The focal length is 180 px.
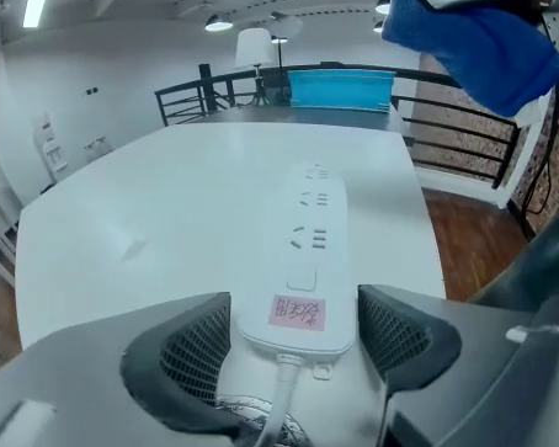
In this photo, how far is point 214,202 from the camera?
0.21m

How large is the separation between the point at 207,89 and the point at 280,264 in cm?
333.2

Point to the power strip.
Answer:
(309, 243)

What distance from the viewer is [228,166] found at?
0.28 metres

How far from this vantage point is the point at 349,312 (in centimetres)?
8.1

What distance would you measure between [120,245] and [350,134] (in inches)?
16.84

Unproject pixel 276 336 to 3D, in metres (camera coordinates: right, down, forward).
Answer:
(-0.002, 0.049, 0.076)

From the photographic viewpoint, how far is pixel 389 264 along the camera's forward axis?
0.13 m

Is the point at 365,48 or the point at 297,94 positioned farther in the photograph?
the point at 365,48

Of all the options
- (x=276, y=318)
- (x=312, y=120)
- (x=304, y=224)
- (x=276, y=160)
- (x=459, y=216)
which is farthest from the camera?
(x=459, y=216)

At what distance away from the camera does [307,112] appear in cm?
57.0

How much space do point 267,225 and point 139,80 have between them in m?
4.29

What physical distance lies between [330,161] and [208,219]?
188mm

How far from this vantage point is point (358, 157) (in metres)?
0.26

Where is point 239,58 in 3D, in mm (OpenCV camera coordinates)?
(-191, -733, 632)

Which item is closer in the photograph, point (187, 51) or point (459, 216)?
point (459, 216)

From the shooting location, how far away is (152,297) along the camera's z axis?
0.424ft

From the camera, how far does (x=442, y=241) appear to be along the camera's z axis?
931mm
